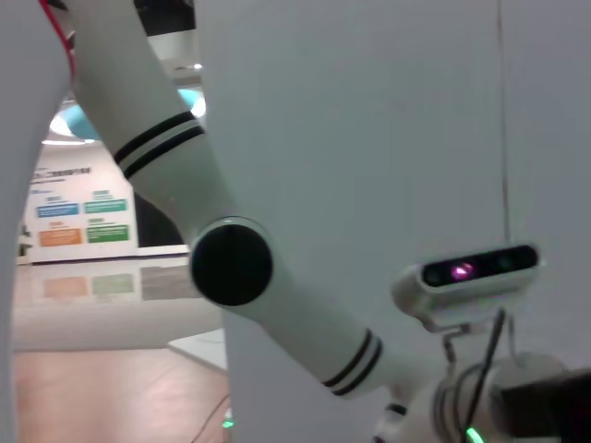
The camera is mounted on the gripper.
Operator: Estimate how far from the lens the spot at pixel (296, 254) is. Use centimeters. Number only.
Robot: 71.6
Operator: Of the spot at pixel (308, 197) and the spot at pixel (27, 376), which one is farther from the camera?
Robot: spot at pixel (27, 376)
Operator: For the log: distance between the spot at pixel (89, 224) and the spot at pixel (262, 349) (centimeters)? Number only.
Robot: 541.5
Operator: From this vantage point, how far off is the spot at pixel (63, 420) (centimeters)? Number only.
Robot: 247.1
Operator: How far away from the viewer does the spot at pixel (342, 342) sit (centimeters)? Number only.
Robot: 44.2
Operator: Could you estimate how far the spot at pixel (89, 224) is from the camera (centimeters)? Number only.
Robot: 572.2
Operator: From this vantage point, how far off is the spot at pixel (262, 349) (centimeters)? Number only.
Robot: 73.7
